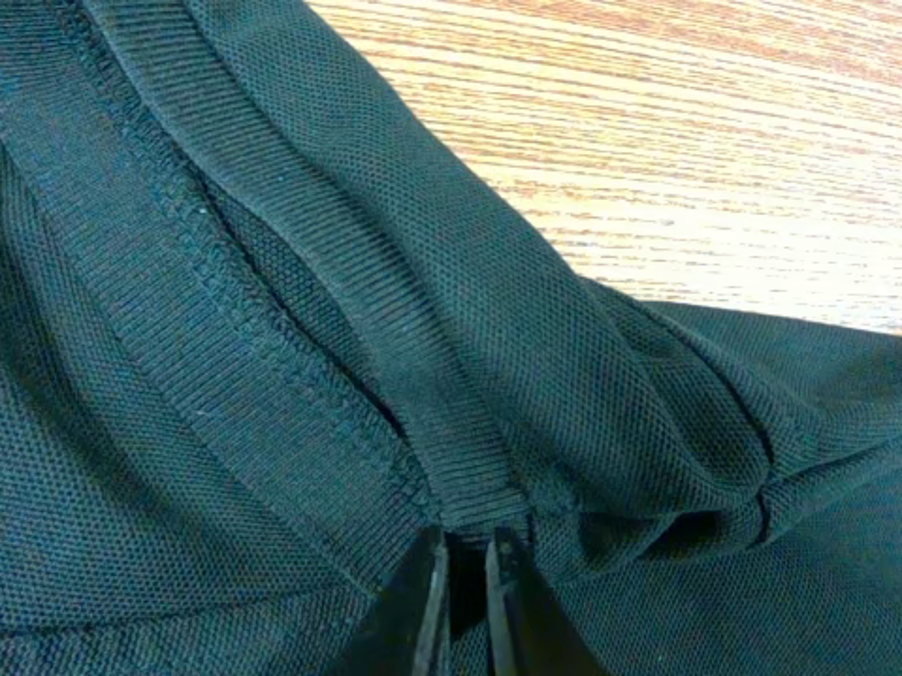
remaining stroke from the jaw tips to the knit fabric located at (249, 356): 2 cm
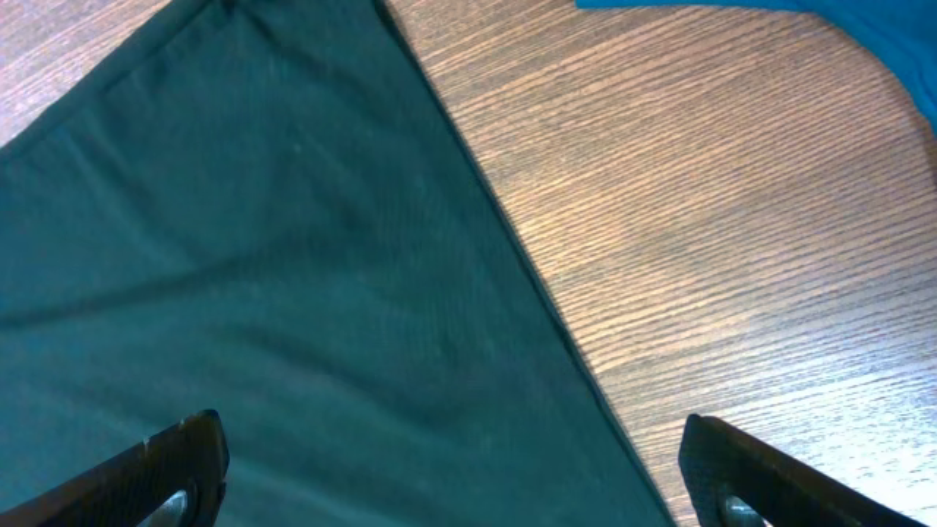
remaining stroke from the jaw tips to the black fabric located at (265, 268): 16 cm
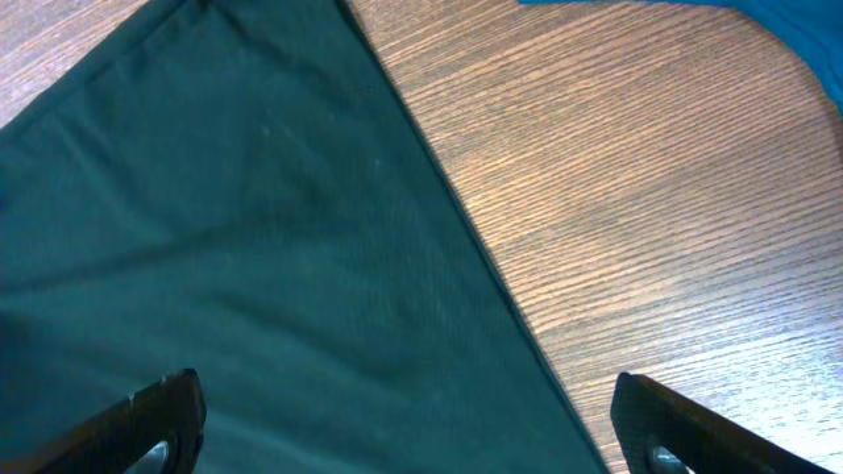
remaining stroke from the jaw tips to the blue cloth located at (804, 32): 13 cm
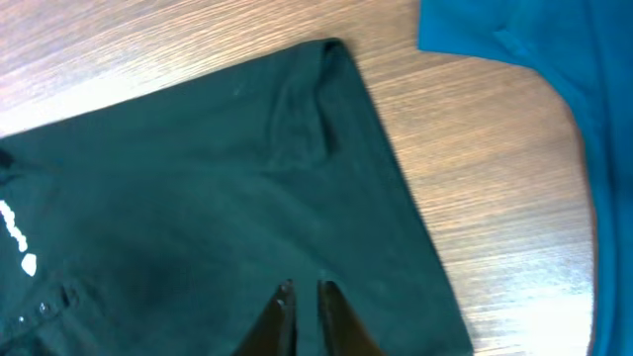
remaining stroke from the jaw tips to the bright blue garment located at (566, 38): 20 cm
